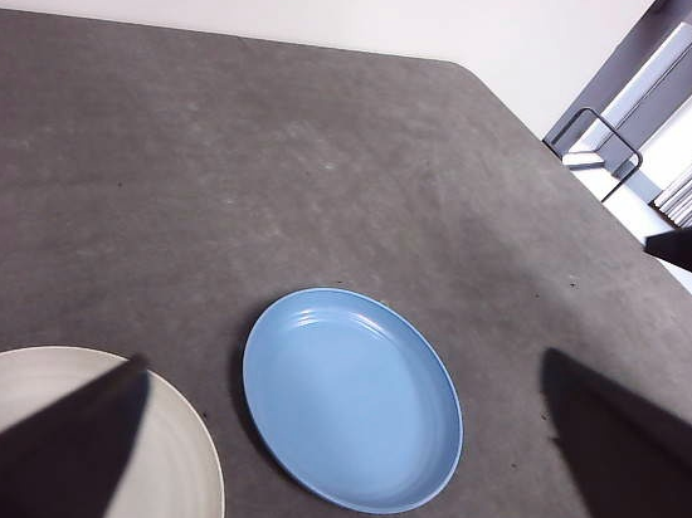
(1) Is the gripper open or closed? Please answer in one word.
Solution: Open
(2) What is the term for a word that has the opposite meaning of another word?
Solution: Such a word is called an antonym.
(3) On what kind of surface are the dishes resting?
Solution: The dishes are resting on a dark grey tabletop.
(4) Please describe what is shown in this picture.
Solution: The picture shows a dark grey tabletop with a blue plate and a partly visible off-white plate on it, with blurry dark gripper fingers at the lower edges.
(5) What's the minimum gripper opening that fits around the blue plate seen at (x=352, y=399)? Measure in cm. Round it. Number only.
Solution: 20
